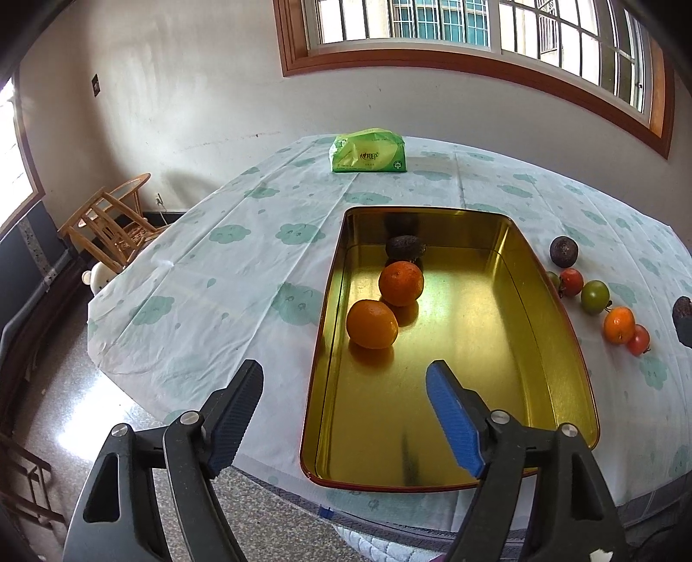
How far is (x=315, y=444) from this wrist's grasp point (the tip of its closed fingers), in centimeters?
5.3

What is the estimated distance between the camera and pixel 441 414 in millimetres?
92

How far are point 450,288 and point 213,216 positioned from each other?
0.368 m

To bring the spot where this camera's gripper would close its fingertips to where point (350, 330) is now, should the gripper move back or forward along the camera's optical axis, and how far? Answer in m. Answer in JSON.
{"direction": "forward", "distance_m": 0.059}

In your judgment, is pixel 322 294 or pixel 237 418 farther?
pixel 322 294

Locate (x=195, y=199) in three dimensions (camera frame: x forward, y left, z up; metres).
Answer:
(1.440, 0.956, 0.606)

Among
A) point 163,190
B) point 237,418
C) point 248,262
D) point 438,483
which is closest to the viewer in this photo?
point 237,418

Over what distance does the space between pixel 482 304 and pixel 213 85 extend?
1.365m

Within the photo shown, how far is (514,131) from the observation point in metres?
0.618

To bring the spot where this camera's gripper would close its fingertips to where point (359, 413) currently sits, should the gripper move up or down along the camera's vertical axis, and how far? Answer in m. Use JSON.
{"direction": "down", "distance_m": 0.045}

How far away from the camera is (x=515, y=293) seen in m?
0.225

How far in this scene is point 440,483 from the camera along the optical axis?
127 millimetres

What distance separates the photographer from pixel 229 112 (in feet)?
3.053

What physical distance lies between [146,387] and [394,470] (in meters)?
0.218

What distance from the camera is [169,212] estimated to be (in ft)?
5.358

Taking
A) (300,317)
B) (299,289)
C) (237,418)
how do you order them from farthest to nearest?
1. (299,289)
2. (300,317)
3. (237,418)

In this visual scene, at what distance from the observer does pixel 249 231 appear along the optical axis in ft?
1.100

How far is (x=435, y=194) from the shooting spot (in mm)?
370

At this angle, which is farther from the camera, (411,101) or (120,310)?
(411,101)

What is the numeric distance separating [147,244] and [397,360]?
50.80 inches

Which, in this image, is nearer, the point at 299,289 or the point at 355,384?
the point at 355,384

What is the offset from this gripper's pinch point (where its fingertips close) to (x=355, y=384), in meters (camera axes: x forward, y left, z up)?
(0.051, -0.008, -0.030)

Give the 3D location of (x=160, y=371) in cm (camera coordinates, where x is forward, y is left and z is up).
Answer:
(19.6, 17.0, -7.1)

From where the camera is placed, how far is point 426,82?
0.630 metres

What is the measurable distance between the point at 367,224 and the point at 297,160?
0.366 meters

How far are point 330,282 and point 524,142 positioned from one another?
35.38 inches

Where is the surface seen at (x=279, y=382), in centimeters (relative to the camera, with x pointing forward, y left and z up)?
(18.7, 4.9, -6.6)
